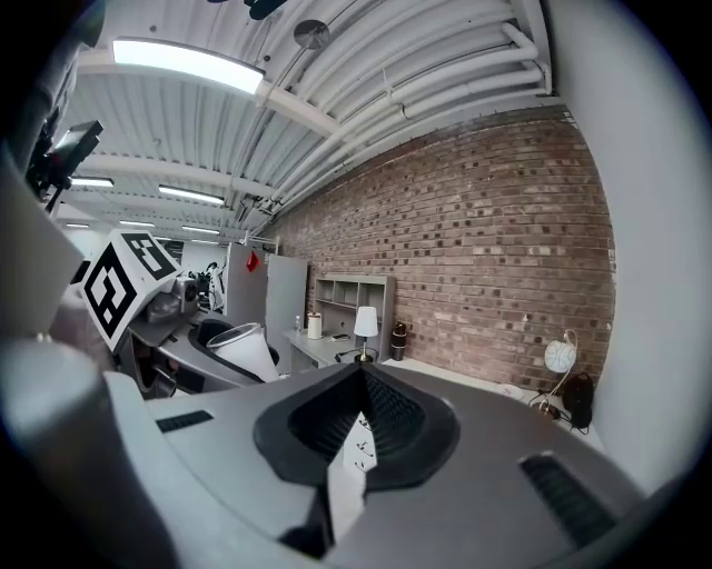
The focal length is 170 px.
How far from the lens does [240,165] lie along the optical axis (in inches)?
72.68

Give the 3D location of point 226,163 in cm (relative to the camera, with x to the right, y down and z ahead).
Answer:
(-197.0, -176.0, 177.7)

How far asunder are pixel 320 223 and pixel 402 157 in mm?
1193

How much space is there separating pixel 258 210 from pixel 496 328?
3.766m

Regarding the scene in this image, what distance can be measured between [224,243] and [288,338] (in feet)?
15.048

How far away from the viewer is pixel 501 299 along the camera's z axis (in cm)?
76.5

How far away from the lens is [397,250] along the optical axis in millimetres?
1244

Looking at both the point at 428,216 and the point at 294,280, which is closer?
the point at 428,216

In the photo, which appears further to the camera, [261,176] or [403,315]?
[261,176]

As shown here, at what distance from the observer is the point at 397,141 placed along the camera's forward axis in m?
1.226

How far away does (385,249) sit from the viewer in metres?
1.323

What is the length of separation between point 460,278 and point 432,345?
0.465 metres

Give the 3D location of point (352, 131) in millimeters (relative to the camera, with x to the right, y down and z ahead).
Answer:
(-67, -1259, 1118)

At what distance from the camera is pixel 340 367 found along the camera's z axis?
0.335ft

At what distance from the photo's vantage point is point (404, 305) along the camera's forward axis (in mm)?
1183

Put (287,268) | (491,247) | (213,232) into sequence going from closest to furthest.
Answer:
(491,247), (287,268), (213,232)

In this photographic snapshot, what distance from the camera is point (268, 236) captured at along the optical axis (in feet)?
11.576

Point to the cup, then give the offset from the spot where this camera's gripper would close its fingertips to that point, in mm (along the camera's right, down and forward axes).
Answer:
(248, 350), offset (-89, 5, 17)
